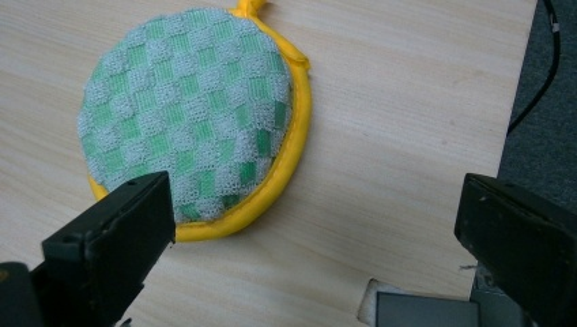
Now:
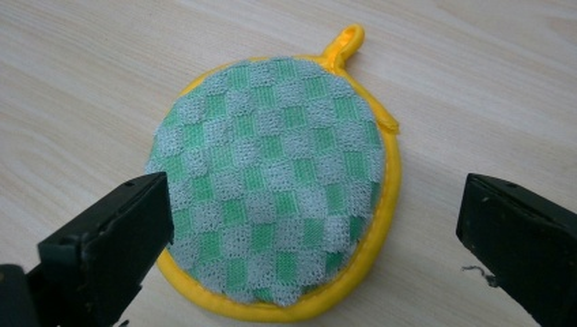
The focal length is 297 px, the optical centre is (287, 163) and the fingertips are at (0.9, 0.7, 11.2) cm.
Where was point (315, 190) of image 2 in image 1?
[227, 115]
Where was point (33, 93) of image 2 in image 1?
out of view
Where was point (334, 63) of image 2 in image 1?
[246, 11]
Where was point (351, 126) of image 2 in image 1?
[256, 57]
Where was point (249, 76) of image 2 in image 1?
[166, 27]
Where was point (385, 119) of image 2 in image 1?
[292, 53]
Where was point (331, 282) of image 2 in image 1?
[250, 195]
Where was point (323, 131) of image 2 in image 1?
[232, 65]
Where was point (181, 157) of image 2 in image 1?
[109, 104]
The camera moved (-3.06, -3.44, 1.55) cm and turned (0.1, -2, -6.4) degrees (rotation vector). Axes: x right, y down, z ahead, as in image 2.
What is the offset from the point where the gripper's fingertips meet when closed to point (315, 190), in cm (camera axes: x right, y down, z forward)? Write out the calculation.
Same point in image 1: (227, 115)
Lens distortion: small
With the camera's turn undone = (227, 115) rotated by (-0.1, 2, 6.4) degrees = (243, 110)
Disparity in y = 110 - 190 = -80 px
Pixels from centre = 110 - 163 = -53 px
Depth = (focal length * move down - pixels from centre * move ahead) / disparity = (297 * (-3.44) - (-53) * 1.55) / (-80) = (-1021.68 - (-82.15)) / (-80) = -939.53 / (-80) = 11.7 cm
Right of the camera = (x - centre x) * depth / focal length = (315 - 287) * 11.7 / 297 = 1.1 cm
Down from the camera = (y - centre y) * depth / focal length = (190 - 163) * 11.7 / 297 = 1.1 cm
From the fingertips = (right, down, depth) - fingertips = (1.1, 1.1, 11.7) - (0.9, 0.7, 11.2) = (0.2, 0.4, 0.5) cm
Is that point where the fingertips would close? yes
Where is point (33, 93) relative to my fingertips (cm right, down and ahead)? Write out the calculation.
Same point in image 1: out of view, so can't triangulate
Depth ≈ 18.1 cm
Right of the camera ≈ -15.7 cm
Down from the camera ≈ -4.3 cm
From the fingertips = (right, down, depth) - fingertips = (-15.7, -4.3, 18.1) - (0.9, 0.7, 11.2) = (-16.6, -5.0, 6.9) cm
Is that point where the fingertips would close? no
